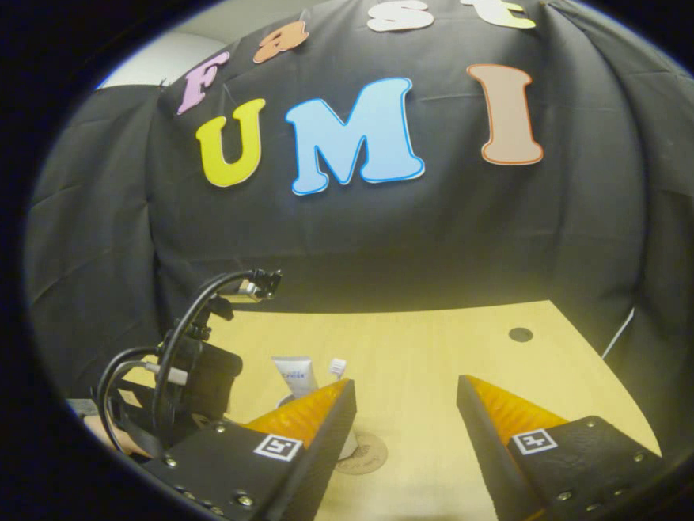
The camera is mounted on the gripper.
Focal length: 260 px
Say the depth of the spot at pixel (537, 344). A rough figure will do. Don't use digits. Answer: three hundred ninety millimetres
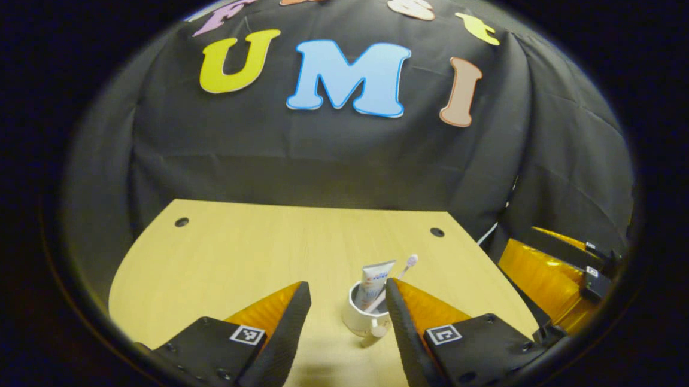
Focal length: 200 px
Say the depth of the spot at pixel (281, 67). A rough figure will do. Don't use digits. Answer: four hundred eighty-two millimetres
